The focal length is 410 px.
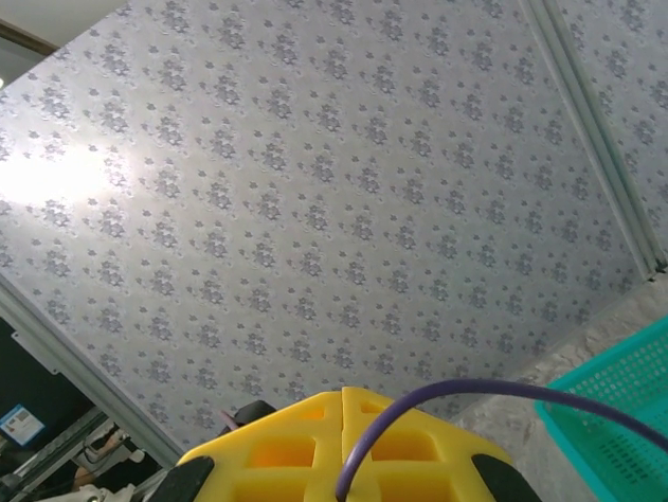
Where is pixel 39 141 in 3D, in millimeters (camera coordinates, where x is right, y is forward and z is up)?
(-467, 653, 174)

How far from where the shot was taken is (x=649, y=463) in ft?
1.814

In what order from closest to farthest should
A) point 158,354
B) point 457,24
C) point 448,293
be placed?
point 457,24 → point 158,354 → point 448,293

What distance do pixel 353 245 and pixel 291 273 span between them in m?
0.125

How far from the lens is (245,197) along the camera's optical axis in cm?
72.1

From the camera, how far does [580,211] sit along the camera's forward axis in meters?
0.824

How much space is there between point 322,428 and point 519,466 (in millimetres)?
732

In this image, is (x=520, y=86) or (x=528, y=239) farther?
(x=528, y=239)

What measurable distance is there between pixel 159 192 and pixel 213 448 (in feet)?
2.300

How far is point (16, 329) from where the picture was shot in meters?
0.697

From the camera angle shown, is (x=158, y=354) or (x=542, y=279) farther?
(x=542, y=279)

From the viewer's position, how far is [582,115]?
75.8cm

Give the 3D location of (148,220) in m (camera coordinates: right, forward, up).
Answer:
(-0.316, 0.705, 0.052)

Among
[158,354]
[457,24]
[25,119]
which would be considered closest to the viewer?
[25,119]

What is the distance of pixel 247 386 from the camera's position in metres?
0.799

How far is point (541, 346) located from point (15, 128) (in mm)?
1055

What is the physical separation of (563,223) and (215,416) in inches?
31.13

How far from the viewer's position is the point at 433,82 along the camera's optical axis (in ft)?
2.376

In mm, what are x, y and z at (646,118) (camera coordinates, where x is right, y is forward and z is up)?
(520, 678, 221)

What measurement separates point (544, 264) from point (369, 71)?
515 mm

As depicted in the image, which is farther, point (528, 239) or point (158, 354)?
point (528, 239)

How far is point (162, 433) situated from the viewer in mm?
797

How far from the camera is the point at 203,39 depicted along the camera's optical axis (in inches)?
25.97
